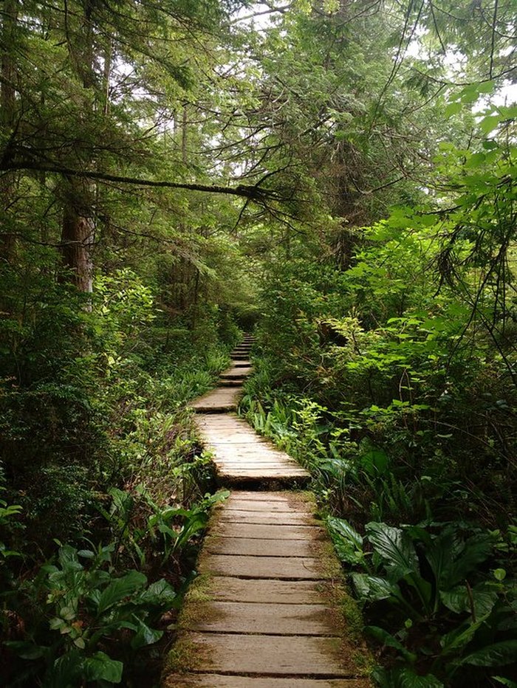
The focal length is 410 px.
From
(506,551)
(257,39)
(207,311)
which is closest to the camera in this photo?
(506,551)

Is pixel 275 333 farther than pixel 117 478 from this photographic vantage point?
Yes

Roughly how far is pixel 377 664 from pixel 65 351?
3.86 metres

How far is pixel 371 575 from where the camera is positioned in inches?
120

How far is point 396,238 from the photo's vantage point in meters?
3.49

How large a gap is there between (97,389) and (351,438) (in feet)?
11.4

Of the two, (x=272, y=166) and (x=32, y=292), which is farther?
(x=272, y=166)

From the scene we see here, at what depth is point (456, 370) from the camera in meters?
4.26

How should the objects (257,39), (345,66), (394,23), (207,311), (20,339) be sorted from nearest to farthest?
(20,339), (257,39), (345,66), (394,23), (207,311)

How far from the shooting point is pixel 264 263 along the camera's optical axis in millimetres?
10094

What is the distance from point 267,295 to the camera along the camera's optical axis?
990 cm

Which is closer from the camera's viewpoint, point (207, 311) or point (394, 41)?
point (394, 41)

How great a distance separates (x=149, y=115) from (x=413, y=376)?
19.4 ft

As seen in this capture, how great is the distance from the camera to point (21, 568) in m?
3.24

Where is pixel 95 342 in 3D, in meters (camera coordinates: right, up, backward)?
(-2.09, 0.01, -5.26)

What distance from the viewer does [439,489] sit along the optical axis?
12.2ft

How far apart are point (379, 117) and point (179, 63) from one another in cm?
238

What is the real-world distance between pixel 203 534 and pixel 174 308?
33.6ft

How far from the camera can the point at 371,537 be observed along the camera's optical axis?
3.13 meters

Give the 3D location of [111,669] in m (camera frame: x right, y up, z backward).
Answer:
(-0.82, -1.82, -2.29)

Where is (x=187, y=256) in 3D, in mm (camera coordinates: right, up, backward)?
(-883, 1084, -5082)

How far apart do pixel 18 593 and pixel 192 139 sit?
1270cm

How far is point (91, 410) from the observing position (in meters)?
4.11
